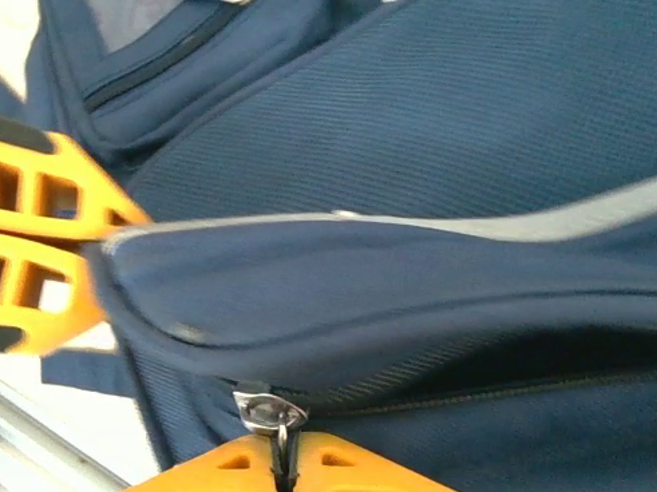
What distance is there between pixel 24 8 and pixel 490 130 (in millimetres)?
367

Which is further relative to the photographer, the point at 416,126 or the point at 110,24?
the point at 110,24

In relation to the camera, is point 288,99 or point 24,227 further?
point 288,99

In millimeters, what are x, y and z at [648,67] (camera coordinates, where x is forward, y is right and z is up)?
(150, 86, 48)

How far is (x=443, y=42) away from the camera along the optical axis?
167mm

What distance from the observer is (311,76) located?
6.97 inches

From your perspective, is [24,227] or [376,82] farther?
[376,82]

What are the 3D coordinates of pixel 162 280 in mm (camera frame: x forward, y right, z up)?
(105, -34, -7)

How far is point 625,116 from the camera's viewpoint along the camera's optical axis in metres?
0.150

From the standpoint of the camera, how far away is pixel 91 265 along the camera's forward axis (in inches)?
4.55

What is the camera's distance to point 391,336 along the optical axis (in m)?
0.088

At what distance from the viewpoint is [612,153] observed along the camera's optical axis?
0.484ft

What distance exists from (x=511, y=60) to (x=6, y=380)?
36.8 centimetres

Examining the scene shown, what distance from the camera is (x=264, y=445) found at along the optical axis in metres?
0.083

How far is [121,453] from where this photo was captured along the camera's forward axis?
1.015 feet

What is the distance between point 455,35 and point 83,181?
0.117 metres

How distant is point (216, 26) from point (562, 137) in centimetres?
13.5
